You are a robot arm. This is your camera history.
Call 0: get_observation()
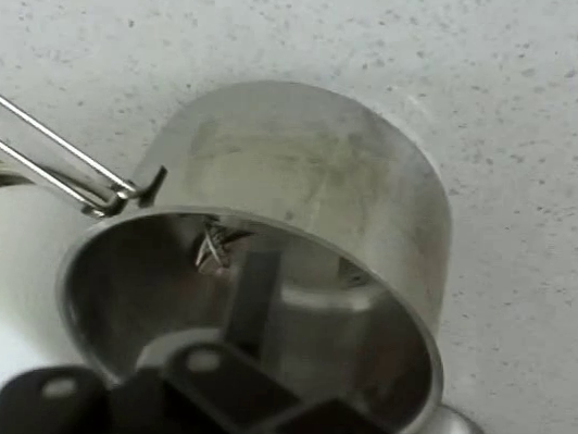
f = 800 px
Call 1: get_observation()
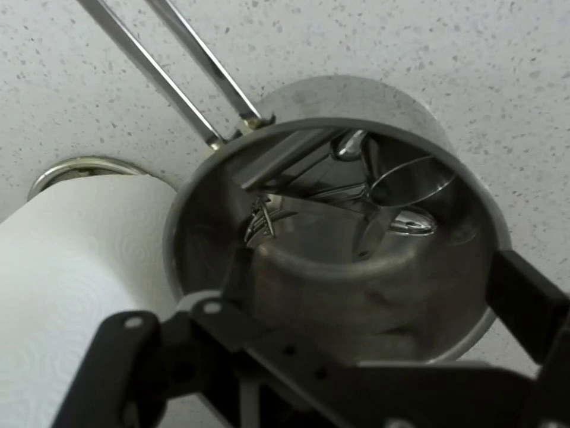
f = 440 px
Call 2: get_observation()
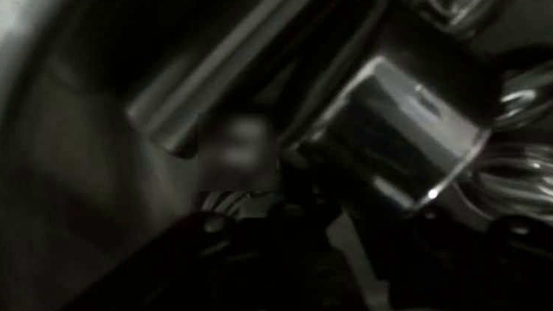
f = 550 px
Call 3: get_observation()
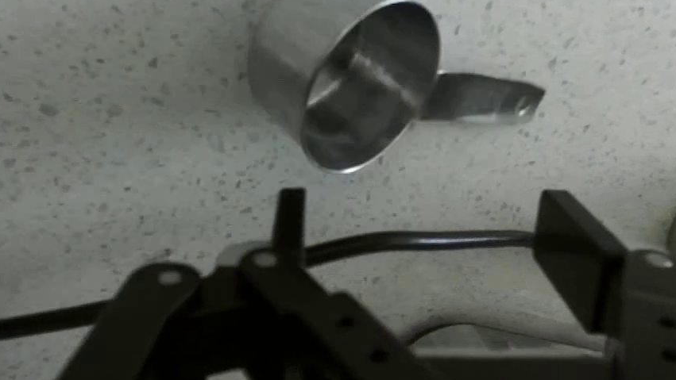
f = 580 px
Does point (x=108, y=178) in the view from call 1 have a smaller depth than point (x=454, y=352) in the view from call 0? yes
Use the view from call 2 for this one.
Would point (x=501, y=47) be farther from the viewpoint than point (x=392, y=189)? yes
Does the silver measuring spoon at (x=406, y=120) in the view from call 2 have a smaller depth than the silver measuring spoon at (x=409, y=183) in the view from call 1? yes
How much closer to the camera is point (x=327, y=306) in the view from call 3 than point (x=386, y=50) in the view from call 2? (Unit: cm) 2.5
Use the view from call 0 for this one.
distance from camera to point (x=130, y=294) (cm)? 40.2
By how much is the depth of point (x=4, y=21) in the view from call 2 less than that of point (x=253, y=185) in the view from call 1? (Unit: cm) 10.5
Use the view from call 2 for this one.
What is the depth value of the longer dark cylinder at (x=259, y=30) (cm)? 13.3
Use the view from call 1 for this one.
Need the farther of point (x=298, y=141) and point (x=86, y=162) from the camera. point (x=86, y=162)
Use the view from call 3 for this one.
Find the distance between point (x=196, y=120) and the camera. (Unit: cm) 19.4
